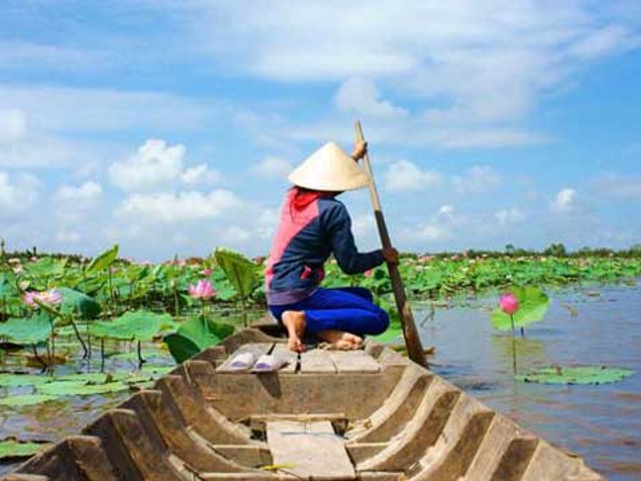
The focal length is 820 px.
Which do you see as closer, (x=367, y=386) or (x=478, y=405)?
(x=478, y=405)

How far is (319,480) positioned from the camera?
2528 mm

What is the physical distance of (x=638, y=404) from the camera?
14.9 feet

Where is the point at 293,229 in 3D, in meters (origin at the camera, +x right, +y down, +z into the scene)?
(-0.15, -0.06, 4.36)

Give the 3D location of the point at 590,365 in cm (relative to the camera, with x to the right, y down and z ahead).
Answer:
(200, 92, 611)

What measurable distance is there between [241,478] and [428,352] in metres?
4.26

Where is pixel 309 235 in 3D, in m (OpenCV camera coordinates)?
(-0.06, -0.02, 4.32)

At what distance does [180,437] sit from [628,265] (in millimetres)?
24403

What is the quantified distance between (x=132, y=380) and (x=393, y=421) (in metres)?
2.42

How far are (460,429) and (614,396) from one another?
8.49 feet

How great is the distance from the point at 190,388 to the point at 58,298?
2.42m

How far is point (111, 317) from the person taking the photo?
9.29 metres

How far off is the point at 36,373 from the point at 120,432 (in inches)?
145

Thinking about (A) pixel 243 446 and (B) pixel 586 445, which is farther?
(B) pixel 586 445

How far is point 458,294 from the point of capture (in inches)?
581

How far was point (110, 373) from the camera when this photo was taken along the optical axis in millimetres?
5406

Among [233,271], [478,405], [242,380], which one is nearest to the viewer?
[478,405]

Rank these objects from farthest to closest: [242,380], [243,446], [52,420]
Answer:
[52,420] > [242,380] > [243,446]

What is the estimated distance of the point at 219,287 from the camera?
966 cm

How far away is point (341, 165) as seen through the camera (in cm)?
438

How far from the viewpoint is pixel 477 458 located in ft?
7.84

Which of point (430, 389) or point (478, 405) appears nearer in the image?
point (478, 405)

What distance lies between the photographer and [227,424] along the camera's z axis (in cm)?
332
